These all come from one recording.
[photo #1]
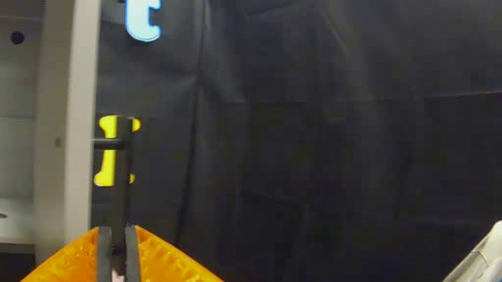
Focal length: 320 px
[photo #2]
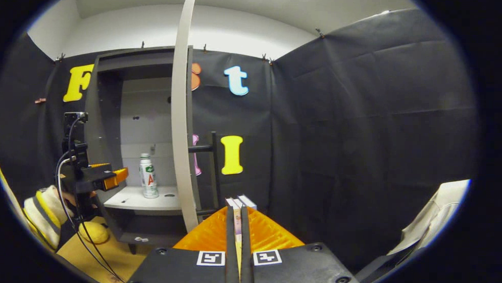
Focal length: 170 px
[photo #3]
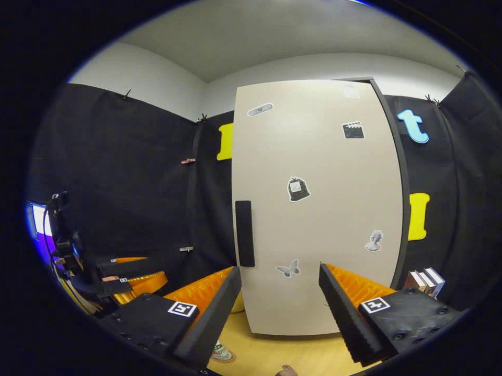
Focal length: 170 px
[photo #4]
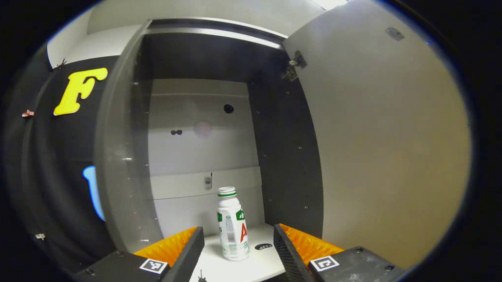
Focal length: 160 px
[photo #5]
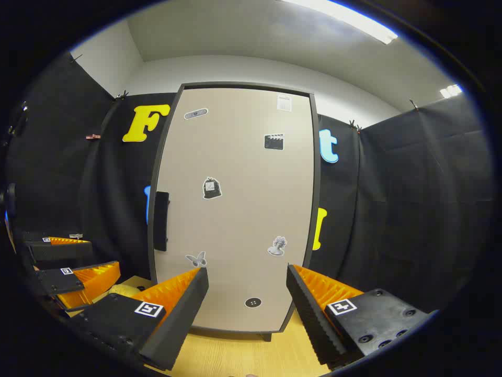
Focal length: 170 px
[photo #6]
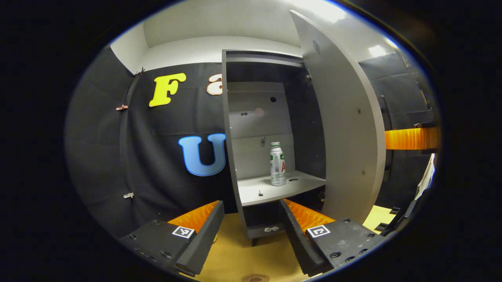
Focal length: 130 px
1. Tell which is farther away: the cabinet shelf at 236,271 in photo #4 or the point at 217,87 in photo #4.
the point at 217,87 in photo #4
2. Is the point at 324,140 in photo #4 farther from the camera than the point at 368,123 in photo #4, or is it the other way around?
the point at 324,140 in photo #4
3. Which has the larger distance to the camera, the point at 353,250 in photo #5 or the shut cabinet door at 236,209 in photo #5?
the point at 353,250 in photo #5
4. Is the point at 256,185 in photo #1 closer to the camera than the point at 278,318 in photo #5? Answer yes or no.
no
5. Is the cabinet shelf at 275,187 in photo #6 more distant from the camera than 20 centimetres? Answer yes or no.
yes
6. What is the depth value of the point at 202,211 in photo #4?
46.0 centimetres
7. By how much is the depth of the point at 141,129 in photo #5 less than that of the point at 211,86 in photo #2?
21.1 centimetres
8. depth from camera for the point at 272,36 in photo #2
150.8 centimetres
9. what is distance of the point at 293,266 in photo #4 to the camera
6.8 centimetres
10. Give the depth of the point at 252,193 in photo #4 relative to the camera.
54.2 centimetres
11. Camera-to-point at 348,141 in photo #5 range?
103.7 centimetres
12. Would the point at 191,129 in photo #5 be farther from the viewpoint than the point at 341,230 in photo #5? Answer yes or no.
no
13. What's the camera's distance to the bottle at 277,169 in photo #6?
52.9 centimetres
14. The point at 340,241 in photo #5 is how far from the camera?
93.2 centimetres
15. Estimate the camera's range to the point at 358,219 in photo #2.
61.4 centimetres
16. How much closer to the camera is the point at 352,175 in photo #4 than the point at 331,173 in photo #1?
64.4 centimetres
